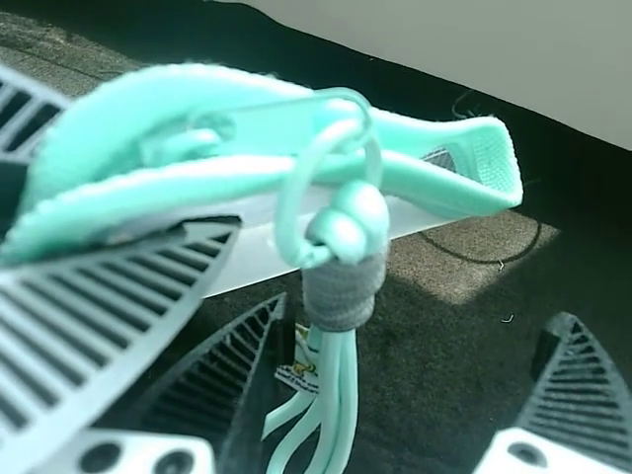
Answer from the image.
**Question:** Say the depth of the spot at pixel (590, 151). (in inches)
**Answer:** About 15.1 in

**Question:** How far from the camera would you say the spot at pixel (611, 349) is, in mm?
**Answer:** About 285 mm

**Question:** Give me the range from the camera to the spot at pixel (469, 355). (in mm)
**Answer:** About 280 mm

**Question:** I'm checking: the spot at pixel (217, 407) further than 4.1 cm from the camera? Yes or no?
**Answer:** Yes

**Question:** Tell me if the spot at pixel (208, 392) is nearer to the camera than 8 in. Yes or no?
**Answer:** Yes

